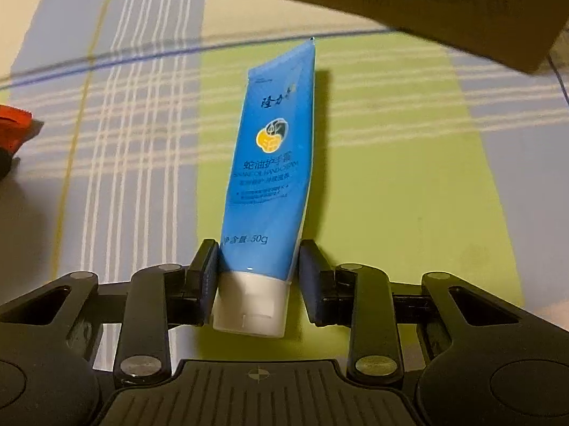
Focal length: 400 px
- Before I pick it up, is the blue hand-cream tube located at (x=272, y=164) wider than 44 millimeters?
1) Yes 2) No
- 2)
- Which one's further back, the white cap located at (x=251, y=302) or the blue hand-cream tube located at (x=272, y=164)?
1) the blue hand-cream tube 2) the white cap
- 1)
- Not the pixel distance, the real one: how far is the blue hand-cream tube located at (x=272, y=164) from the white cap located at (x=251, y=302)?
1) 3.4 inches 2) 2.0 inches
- 2)
